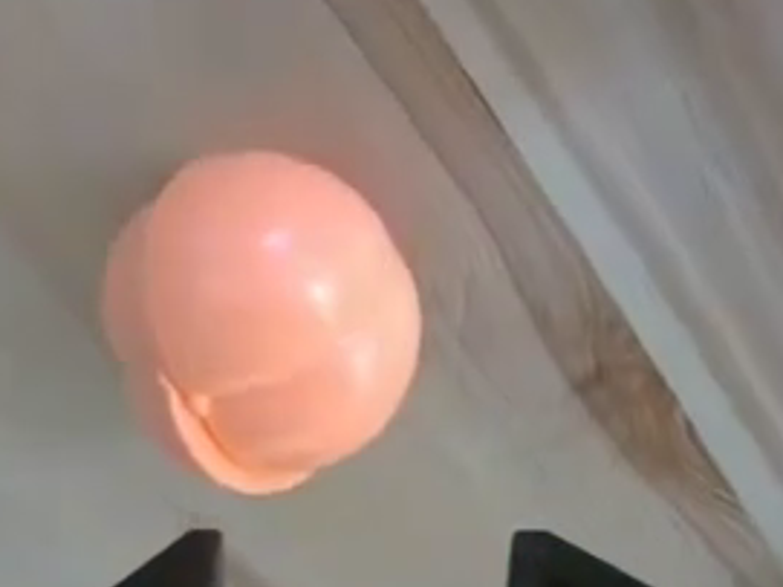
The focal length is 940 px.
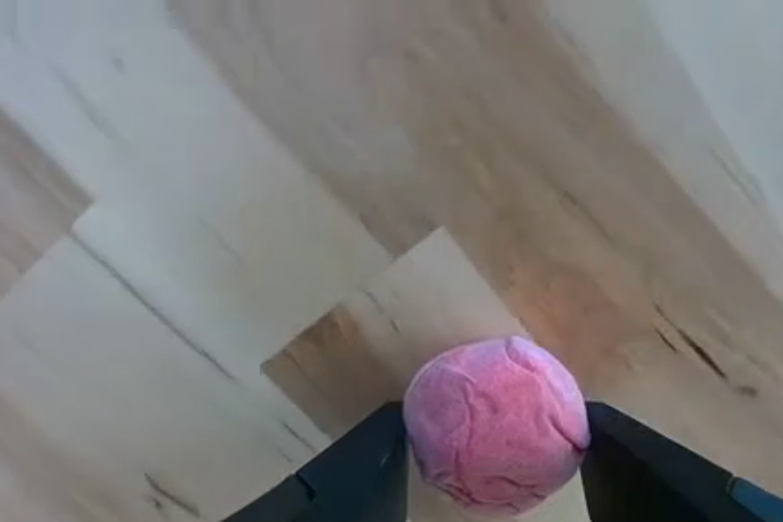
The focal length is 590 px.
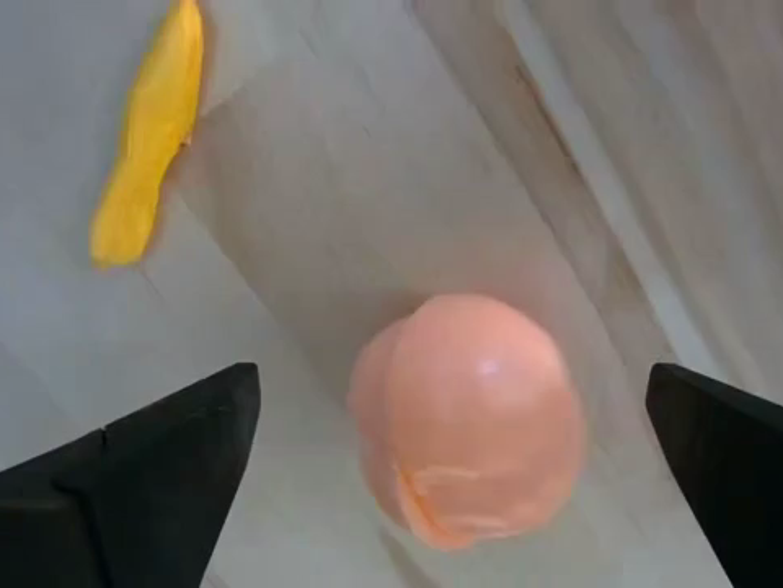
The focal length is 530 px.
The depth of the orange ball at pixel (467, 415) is 10.7 centimeters.
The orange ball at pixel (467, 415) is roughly 4.9 centimeters across.
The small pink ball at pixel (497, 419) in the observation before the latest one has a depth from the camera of 9.4 centimeters.
